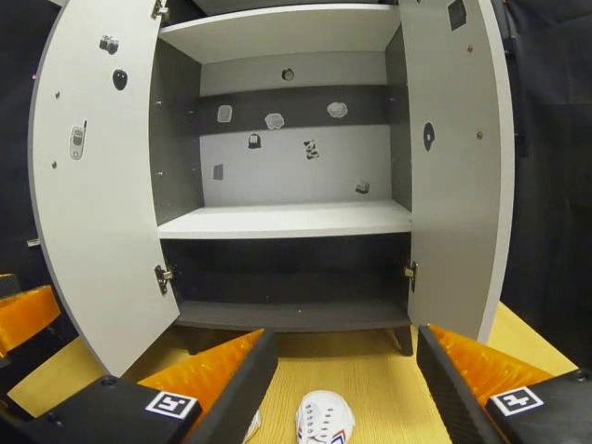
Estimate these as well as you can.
the spot at <356, 77> distance from lens	665 mm
the spot at <520, 36> range from camera	702 mm
point-to-point distance the spot at <276, 200>–the spot at <520, 36>	1208 mm
